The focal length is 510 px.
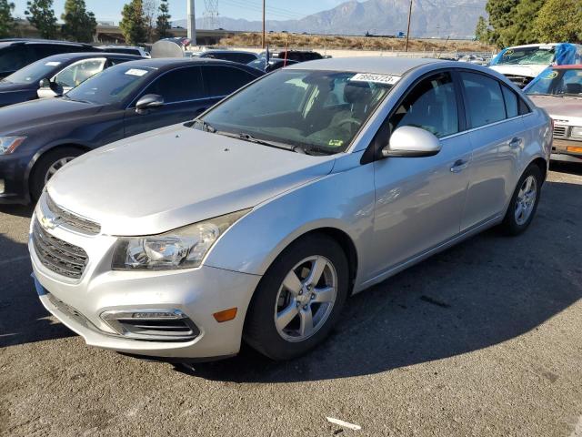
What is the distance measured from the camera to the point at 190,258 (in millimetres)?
2393

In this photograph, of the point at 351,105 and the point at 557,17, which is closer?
the point at 351,105

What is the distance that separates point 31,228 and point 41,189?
2.37m

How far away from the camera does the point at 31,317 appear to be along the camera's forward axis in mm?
3297

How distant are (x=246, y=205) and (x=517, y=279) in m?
2.66

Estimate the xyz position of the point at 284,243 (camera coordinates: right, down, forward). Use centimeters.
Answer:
(-3, 13, 257)

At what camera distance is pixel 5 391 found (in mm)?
2617

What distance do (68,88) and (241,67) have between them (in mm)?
2947

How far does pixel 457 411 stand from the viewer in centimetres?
259

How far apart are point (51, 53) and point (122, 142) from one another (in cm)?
873

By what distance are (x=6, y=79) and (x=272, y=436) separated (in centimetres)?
856

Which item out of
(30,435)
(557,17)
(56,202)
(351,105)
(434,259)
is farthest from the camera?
(557,17)

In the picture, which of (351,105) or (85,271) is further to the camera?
(351,105)

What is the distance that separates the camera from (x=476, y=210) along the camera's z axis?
411cm

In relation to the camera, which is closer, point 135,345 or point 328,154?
point 135,345

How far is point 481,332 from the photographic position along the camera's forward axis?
10.9 ft

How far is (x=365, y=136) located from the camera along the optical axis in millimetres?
3125

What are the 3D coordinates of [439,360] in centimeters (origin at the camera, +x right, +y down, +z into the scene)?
(88, 84, 301)

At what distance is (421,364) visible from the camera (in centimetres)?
296

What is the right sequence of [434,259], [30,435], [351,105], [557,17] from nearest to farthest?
[30,435], [351,105], [434,259], [557,17]

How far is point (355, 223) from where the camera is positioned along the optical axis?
2961 millimetres

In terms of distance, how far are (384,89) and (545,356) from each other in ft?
6.44

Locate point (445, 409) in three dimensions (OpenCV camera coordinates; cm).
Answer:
(79, 98, 260)
